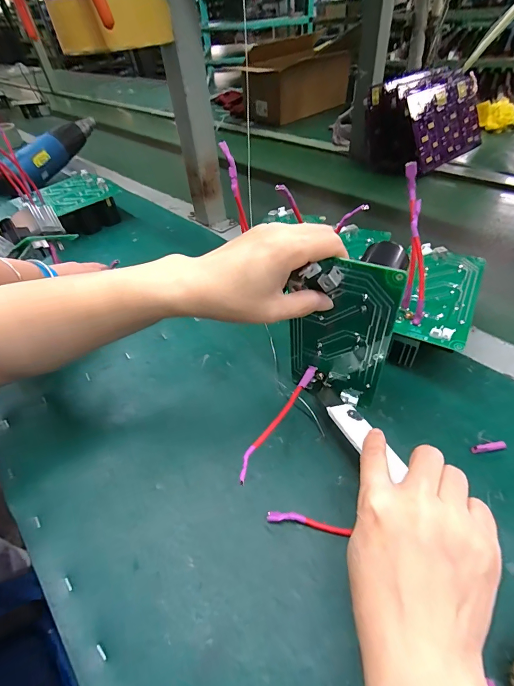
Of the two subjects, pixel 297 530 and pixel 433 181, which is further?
pixel 433 181

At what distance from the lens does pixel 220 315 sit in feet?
0.74

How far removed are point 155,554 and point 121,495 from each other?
0.06 meters

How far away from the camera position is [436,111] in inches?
26.91

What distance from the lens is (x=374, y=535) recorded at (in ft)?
0.58

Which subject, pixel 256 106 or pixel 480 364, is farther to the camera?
pixel 256 106

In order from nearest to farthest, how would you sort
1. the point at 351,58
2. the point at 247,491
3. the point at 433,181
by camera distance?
the point at 247,491
the point at 433,181
the point at 351,58

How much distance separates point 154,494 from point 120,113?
1572 mm

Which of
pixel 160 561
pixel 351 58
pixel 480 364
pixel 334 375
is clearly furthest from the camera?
pixel 351 58

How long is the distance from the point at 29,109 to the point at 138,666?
1713 mm

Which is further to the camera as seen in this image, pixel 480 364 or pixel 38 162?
pixel 38 162

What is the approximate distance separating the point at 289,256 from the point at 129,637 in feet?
0.85

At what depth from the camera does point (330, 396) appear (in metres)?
0.31

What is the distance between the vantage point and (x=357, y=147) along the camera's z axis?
773 mm

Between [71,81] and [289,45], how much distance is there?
1.82m

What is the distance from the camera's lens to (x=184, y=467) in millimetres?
299

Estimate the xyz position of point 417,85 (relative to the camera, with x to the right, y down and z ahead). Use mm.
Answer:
(324, -521, 693)

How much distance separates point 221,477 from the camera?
0.947 feet

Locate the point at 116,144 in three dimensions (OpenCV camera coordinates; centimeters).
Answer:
(-41.2, -58.2, 100.5)

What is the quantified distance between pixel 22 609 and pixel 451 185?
2.819 feet

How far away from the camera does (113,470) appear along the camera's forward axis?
30.0 cm

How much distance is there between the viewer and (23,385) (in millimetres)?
359

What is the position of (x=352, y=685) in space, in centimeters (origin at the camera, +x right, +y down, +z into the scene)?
(5.4, 19.4, 19.4)
